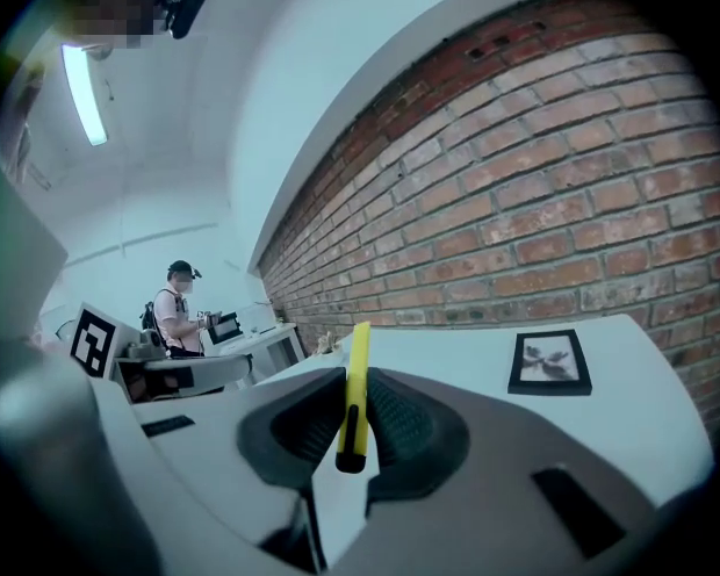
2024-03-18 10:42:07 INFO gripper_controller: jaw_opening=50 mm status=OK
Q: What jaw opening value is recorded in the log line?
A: The recorded jaw opening is 50 mm.
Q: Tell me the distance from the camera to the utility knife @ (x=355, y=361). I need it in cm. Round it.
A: 11 cm from the camera.
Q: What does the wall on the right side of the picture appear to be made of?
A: The wall appears to be made of reddish-brown bricks joined with mortar.
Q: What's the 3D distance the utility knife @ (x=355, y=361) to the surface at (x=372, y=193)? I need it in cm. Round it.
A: Roughly 52 cm.
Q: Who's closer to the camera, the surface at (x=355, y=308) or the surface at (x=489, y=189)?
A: The closer one is the surface at (x=489, y=189).
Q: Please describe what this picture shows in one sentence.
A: A gripper with dark, textured fingers holds a yellow utility knife near a white table bearing a black-framed picture, with a brick wall alongside and a person in a cap standing in the background.
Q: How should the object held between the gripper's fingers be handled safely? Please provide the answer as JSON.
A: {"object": "yellow utility knife", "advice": ["Keep the blade fully retracted when it is not in use", "Hold it firmly by the handle", "Keep the blade end pointed away from people"]}
